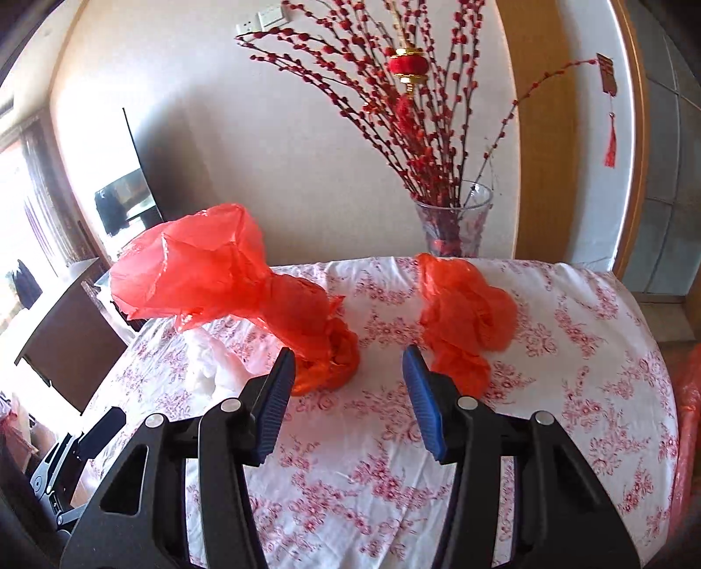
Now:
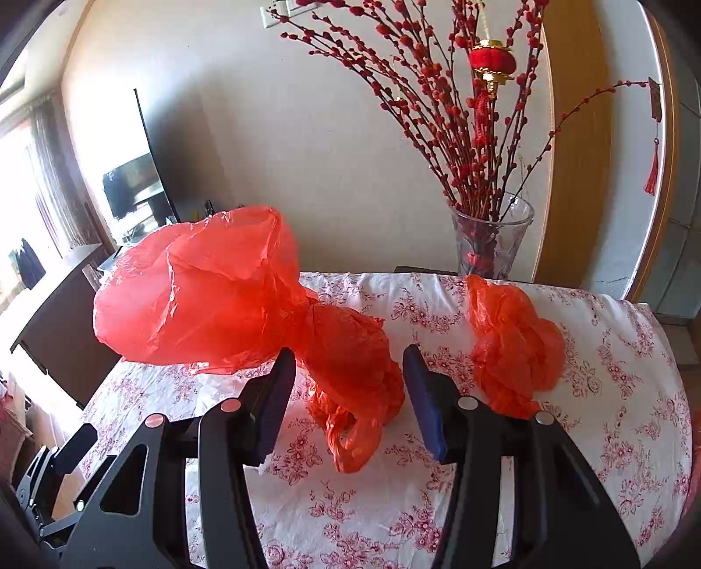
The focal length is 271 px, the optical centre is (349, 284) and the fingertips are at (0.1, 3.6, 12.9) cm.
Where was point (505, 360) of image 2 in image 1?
[451, 323]
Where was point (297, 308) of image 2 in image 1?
[260, 278]
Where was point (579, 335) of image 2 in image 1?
[532, 300]
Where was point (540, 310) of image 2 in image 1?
[490, 279]
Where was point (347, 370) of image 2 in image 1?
[300, 326]
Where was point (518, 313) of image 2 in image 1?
[465, 283]
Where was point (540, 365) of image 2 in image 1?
[490, 328]
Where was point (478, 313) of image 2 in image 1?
[428, 285]
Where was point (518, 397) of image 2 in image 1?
[463, 354]
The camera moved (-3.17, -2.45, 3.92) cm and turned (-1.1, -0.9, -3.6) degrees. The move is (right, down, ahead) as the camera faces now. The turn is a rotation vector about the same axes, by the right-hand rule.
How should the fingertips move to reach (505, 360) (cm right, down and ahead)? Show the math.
In image 1: (451, 323)
Lens distortion: too large to triangulate
Estimated depth ≈ 16.0 cm
Right of the camera ≈ 10.8 cm
Down from the camera ≈ 5.2 cm
Offset = (right, down, depth) - fingertips = (10.8, 5.2, 16.0) - (0.1, 3.6, 12.9) = (10.7, 1.6, 3.1) cm
If I closed now, would that point be between the fingertips? no
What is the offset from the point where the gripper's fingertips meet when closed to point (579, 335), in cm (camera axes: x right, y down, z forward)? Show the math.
In image 1: (532, 300)
Lens distortion: too large to triangulate
Estimated depth ≈ 18.4 cm
Right of the camera ≈ 21.8 cm
Down from the camera ≈ 4.8 cm
Offset = (right, down, depth) - fingertips = (21.8, 4.8, 18.4) - (0.1, 3.6, 12.9) = (21.7, 1.2, 5.5) cm
If I closed now, would that point be between the fingertips? no
